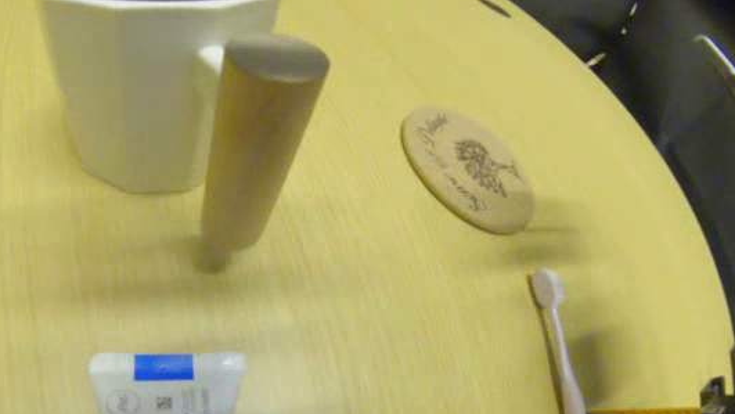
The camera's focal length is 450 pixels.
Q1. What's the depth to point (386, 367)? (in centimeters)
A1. 16.8

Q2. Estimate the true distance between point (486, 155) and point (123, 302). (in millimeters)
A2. 233

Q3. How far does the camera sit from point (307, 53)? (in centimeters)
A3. 9.5

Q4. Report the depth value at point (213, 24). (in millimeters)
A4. 109

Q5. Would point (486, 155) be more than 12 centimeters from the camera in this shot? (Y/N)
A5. Y

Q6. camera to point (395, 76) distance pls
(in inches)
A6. 11.7

